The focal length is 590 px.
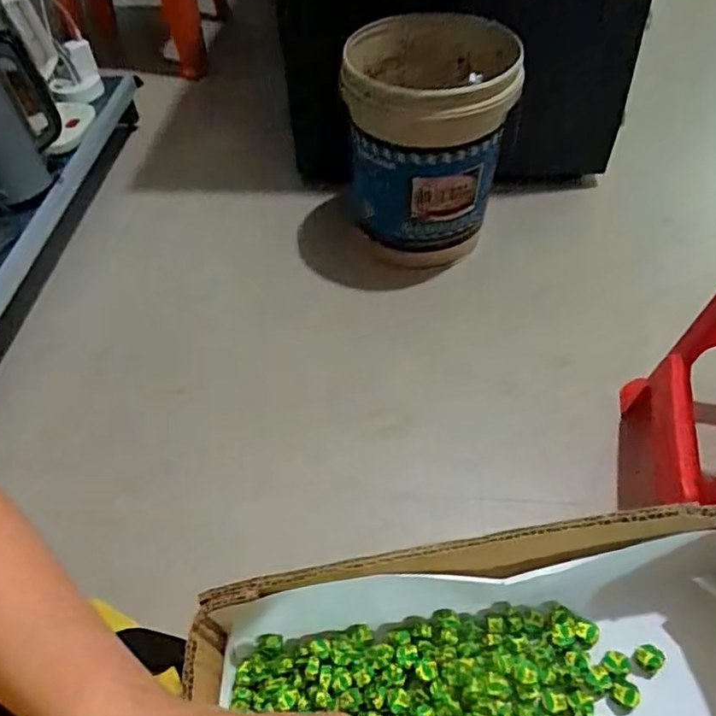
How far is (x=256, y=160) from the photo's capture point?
4.375 feet

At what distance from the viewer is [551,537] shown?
0.939 ft

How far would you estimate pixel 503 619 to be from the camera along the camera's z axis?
30.7 centimetres

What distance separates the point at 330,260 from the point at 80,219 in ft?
1.514

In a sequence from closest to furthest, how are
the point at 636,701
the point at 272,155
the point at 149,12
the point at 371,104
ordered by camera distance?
the point at 636,701 < the point at 371,104 < the point at 272,155 < the point at 149,12

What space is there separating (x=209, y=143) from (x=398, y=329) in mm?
633

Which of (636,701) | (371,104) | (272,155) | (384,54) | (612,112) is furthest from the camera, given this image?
(272,155)

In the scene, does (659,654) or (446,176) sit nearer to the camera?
(659,654)

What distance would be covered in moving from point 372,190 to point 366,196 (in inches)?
0.76

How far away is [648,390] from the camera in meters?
0.854

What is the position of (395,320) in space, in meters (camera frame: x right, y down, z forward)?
(0.065, -0.064, 1.081)

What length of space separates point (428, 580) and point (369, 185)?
32.83 inches

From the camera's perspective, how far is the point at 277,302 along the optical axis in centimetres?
111.4

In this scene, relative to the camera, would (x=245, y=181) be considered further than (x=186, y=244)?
Yes

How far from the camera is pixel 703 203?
1.184 m

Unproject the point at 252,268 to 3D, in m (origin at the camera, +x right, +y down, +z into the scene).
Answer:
(-0.206, -0.169, 1.159)

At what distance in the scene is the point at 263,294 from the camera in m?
1.121

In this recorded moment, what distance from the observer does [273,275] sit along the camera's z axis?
1.140 m

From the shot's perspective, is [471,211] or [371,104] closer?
[371,104]

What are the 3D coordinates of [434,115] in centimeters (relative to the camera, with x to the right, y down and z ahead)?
(10.8, -34.5, 89.7)

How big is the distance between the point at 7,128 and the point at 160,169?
0.411 m

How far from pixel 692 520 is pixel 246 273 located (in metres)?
0.977

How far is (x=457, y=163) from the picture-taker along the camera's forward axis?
3.175 feet
